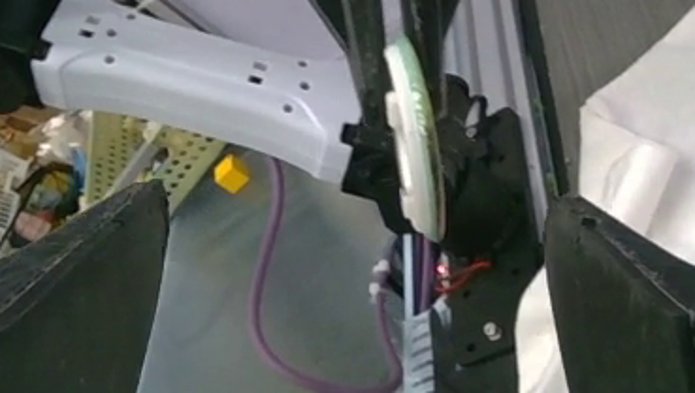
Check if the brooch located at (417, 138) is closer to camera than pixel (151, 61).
Yes.
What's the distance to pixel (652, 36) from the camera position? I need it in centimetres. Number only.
56.5
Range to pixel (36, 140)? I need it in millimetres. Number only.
3034
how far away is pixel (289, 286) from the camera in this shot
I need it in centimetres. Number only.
72.9
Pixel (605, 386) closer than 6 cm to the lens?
No.
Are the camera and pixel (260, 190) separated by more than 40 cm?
Yes.
